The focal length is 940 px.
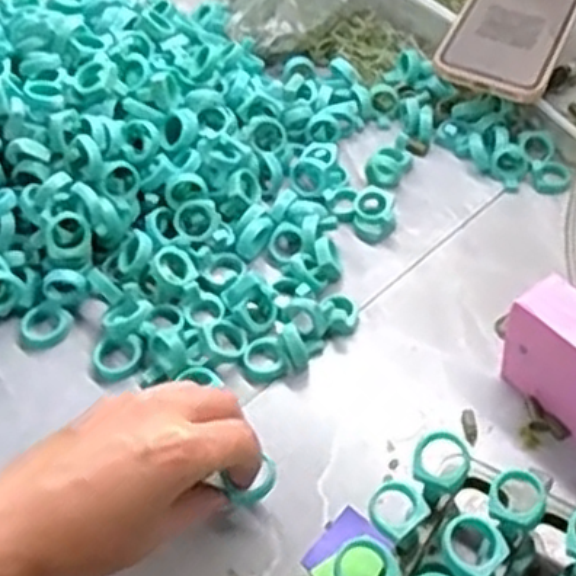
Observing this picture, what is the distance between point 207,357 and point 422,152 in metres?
0.228

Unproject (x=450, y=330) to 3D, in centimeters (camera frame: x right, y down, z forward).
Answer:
(9.8, 2.6, 56.5)

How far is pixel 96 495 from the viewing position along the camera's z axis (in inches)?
15.58

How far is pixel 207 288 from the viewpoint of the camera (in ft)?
1.909

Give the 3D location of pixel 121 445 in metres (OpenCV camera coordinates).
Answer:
(-0.070, 0.066, 0.407)

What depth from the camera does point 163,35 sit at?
2.221ft

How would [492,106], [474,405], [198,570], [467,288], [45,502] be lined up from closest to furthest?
[45,502] < [198,570] < [474,405] < [467,288] < [492,106]

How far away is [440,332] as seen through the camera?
22.26 inches

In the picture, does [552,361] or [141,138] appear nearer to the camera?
[552,361]

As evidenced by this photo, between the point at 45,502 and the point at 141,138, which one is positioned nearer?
the point at 45,502

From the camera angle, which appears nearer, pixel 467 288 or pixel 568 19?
pixel 467 288

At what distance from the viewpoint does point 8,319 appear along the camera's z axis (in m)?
0.581

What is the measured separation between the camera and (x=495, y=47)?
65.8cm

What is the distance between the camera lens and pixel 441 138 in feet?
2.193

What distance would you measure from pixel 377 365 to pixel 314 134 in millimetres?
195

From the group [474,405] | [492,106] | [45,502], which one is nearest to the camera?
[45,502]

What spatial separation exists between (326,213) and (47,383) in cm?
20.0

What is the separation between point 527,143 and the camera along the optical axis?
65.7cm

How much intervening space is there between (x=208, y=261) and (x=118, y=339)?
0.079 m

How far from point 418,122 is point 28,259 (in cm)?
28.6

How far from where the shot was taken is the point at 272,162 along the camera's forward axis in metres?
0.645

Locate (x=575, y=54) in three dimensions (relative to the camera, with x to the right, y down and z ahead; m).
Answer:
(0.222, -0.180, 0.705)

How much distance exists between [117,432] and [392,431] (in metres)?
0.172
